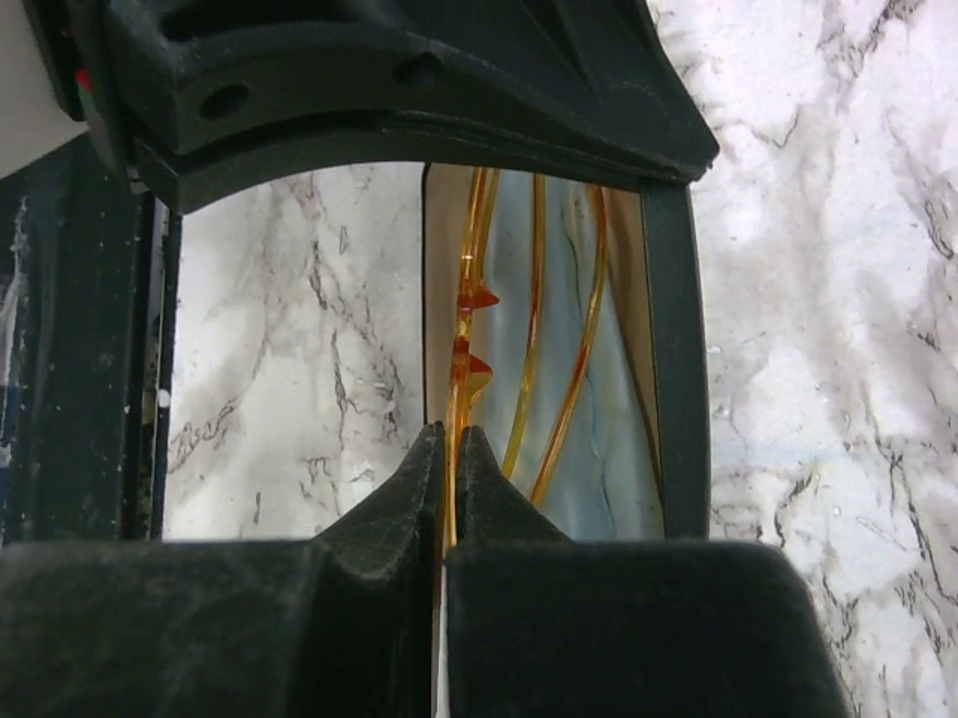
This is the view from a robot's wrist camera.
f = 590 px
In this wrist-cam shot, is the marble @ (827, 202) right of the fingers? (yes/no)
yes
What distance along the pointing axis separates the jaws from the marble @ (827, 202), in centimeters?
9.3 cm
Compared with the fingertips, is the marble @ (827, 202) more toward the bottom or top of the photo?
top
